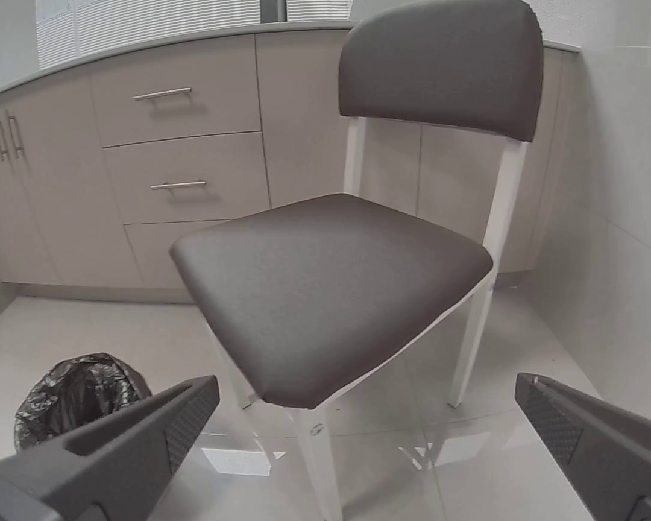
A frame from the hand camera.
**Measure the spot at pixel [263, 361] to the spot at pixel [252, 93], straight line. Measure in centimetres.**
60.2 centimetres

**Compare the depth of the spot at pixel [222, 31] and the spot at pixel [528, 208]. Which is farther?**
the spot at pixel [528, 208]

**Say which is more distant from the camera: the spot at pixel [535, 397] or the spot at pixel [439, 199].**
the spot at pixel [439, 199]

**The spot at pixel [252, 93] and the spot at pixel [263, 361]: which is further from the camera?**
the spot at pixel [252, 93]

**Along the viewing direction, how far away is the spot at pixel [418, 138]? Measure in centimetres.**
68.2 centimetres

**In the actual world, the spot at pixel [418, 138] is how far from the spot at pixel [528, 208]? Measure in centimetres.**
39.8 centimetres

